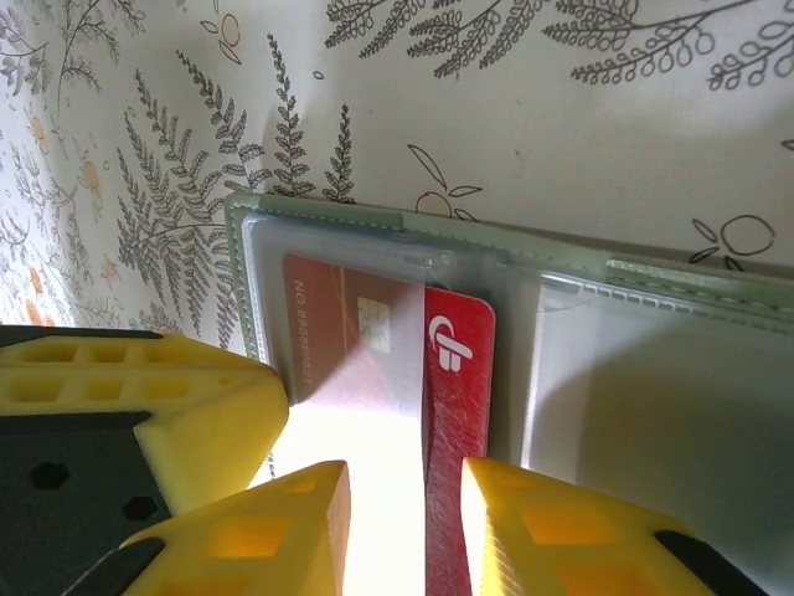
Input: What translation, sideways and vertical only, points the jaws at the bare red strip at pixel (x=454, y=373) (centimetres)? Digits only. Positive means right and up.
Output: [0.9, 2.1]
Input: How much farther forward along the gripper's pointing direction is the bare red strip than the fingertips (centimetres)? Digits only.
Output: 0.6
